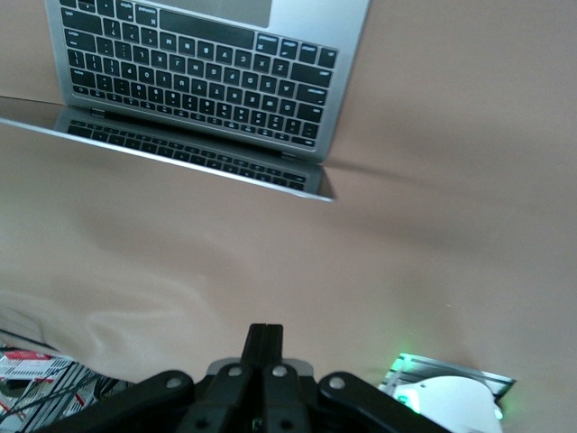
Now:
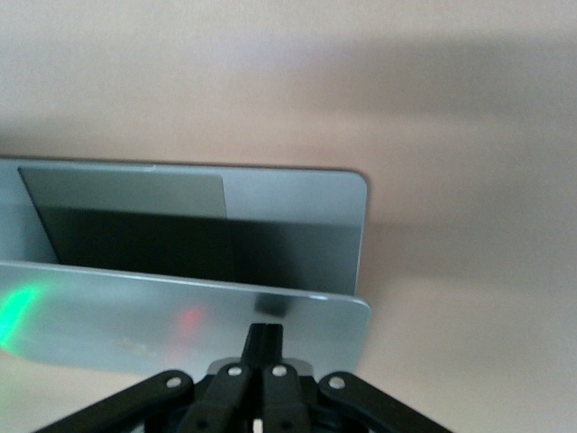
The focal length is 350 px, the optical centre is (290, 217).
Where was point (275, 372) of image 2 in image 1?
on the gripper
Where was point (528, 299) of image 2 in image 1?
[469, 75]
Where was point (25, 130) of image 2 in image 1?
out of view
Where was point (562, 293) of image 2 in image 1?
[491, 72]
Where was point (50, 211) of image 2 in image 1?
out of view
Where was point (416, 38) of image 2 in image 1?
out of view
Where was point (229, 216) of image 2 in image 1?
out of view
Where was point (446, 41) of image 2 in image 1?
out of view
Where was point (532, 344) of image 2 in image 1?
[465, 120]
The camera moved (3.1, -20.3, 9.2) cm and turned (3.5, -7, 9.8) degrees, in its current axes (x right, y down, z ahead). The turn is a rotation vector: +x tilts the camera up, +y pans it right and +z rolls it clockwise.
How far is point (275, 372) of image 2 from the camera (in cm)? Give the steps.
Match in image 1: it moves with the camera, so can't triangulate
Depth ≈ 11.6 cm
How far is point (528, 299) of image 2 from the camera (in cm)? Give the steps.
Match in image 1: (469, 75)
Lens distortion: small
Without the rotation = (469, 75) rotated by (-3.5, 7, -9.8) degrees = (494, 58)
Shift in y = 58 − 299 = -241 px
Pixels from centre = 58 − 217 = -159 px
Depth = (focal length × move down − pixels from centre × move ahead) ÷ shift = (350 × (-20.3) − (-159) × 9.2) ÷ (-241) = (-7105 − (-1462.8)) ÷ (-241) = -5642.2 ÷ (-241) = 23.4 cm
